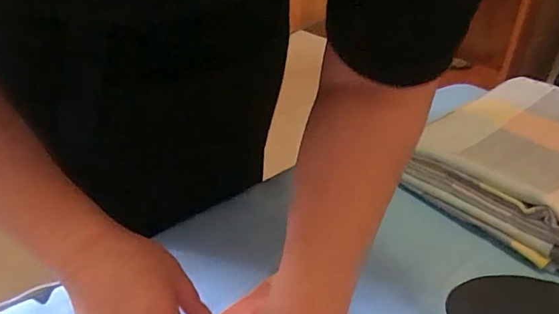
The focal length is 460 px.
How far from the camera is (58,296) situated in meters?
0.446

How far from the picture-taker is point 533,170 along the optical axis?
21.64 inches

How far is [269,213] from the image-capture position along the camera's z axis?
529 millimetres

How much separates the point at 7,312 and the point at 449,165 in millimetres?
491

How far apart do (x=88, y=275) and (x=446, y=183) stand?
40.6cm

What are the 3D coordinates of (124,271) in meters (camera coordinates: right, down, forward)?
(-0.110, 0.082, 0.332)

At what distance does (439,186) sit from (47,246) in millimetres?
424

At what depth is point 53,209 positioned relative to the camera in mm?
323

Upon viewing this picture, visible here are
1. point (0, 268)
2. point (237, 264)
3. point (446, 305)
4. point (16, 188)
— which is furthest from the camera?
point (0, 268)

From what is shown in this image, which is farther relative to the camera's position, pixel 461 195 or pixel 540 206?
pixel 461 195

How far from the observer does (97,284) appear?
0.323 metres

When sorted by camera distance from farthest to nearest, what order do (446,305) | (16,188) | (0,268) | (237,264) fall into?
(0,268), (237,264), (446,305), (16,188)

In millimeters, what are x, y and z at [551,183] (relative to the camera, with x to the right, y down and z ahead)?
(324, 32, 524)

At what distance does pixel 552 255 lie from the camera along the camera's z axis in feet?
1.529

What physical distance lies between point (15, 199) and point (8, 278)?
1115 millimetres

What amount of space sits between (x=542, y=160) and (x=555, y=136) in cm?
13.1

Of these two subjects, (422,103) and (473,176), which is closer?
(422,103)

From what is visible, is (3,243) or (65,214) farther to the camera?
(3,243)

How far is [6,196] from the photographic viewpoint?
314mm

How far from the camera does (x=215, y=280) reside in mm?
477

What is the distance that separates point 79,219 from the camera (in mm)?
329

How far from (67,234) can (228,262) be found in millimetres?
200

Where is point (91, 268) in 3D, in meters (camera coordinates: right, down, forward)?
(-0.129, 0.078, 0.323)
